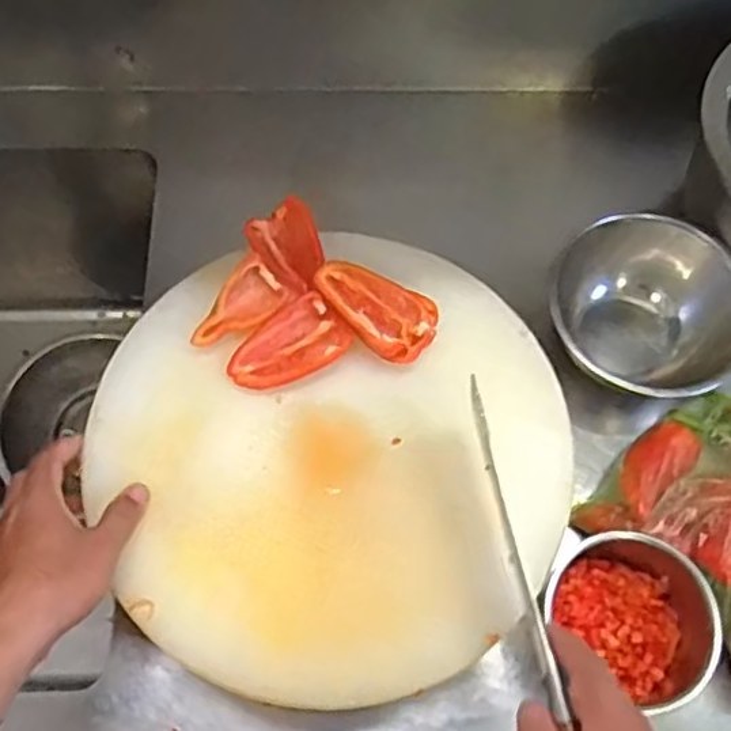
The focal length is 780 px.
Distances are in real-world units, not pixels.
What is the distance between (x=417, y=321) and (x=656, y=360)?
0.783 feet

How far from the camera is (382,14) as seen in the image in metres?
0.78

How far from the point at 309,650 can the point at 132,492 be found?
0.17 meters

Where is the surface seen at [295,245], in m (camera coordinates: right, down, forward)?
(-0.055, -0.095, 0.611)

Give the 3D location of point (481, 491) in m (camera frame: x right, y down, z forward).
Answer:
(0.085, 0.092, 0.569)

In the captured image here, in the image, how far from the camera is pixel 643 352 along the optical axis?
695 millimetres

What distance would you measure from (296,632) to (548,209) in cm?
53.4

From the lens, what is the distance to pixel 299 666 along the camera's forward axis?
530 millimetres

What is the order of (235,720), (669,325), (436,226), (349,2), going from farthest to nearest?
(436,226) → (349,2) → (669,325) → (235,720)

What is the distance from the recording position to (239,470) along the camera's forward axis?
1.905ft

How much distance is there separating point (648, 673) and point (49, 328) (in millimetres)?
829

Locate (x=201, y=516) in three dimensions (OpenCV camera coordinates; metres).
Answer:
(-0.119, 0.110, 0.566)

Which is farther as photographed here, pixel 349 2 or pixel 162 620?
pixel 349 2

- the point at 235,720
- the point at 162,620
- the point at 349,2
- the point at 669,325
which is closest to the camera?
the point at 162,620

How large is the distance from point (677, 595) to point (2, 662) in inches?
18.21

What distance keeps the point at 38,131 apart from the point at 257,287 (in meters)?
0.40

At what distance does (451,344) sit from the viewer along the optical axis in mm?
605

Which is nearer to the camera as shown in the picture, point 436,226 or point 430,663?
point 430,663

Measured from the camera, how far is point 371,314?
607mm

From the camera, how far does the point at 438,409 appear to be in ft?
1.94

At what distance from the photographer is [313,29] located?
79.3 cm

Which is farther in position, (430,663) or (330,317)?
(330,317)

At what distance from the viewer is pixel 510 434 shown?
1.914ft
